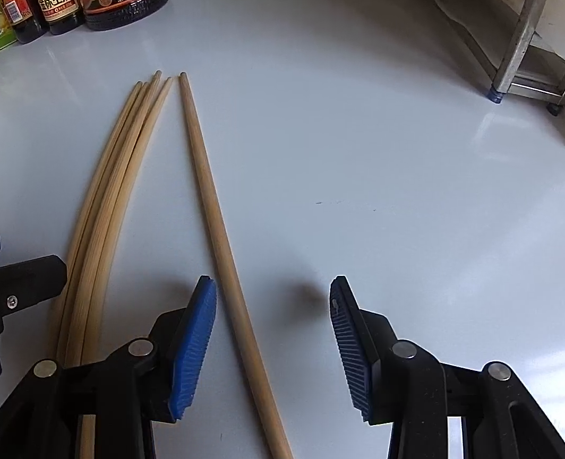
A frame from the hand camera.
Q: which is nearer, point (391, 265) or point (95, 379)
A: point (95, 379)
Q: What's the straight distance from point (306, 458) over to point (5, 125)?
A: 0.319 m
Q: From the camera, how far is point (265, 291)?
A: 0.134 m
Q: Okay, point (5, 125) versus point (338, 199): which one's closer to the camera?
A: point (338, 199)
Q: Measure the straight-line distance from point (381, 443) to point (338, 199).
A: 0.111 m
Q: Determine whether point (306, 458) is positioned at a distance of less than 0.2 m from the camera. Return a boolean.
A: true
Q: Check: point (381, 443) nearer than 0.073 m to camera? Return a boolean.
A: false
